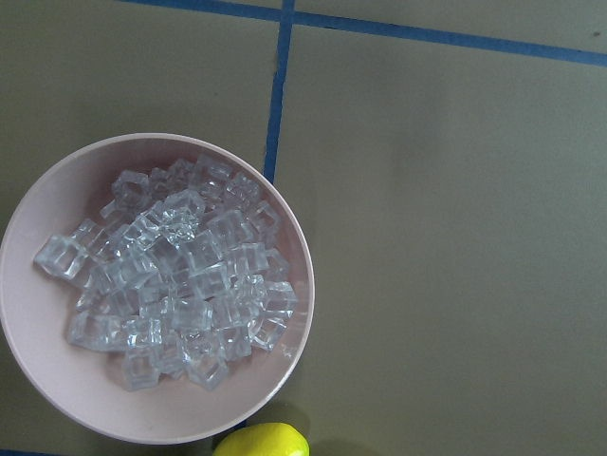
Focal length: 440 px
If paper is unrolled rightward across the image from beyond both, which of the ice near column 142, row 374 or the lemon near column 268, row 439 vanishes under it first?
the ice
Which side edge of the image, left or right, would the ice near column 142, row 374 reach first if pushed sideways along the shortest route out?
left
